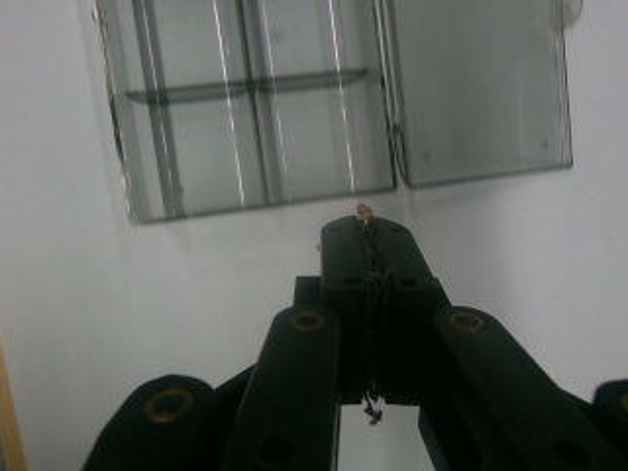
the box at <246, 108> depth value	23.0 cm
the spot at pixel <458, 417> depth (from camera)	6.5 cm
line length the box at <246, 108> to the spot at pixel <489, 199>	15.0 cm
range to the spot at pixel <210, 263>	23.6 cm
